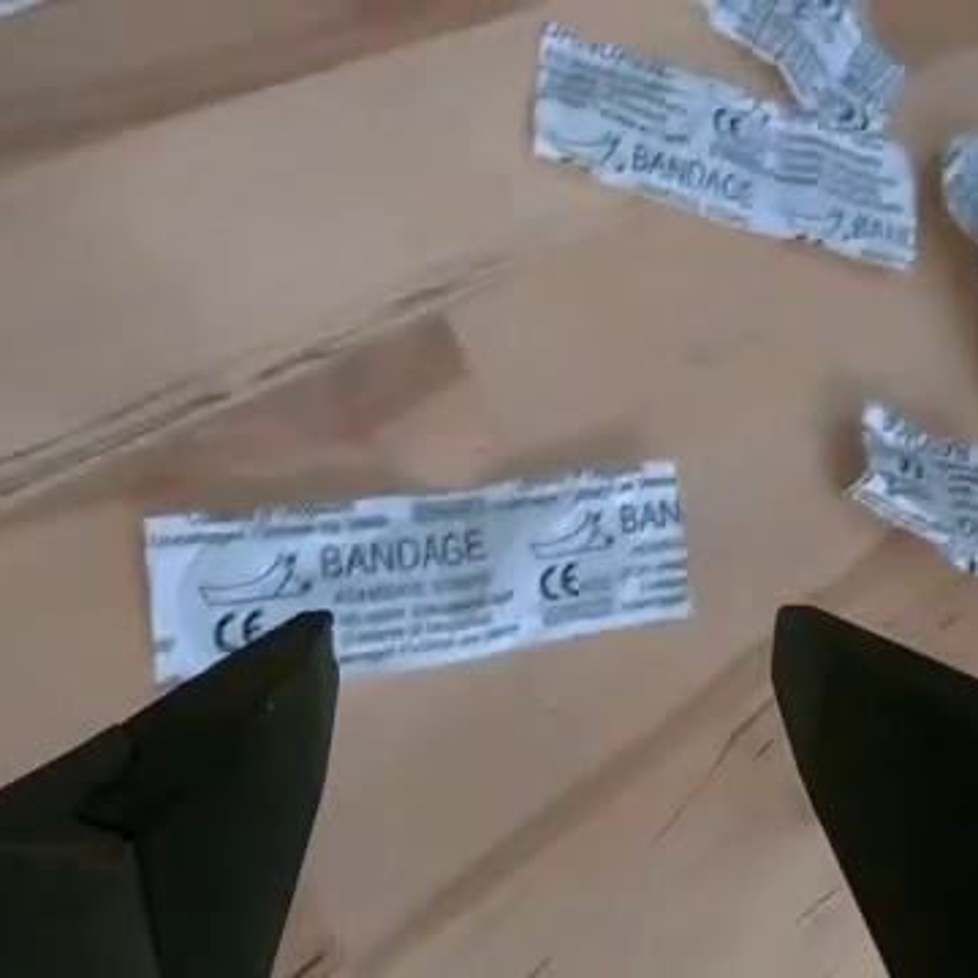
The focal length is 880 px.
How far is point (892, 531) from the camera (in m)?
0.181
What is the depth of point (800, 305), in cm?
17.7
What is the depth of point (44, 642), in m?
0.119
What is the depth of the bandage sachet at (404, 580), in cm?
14.7
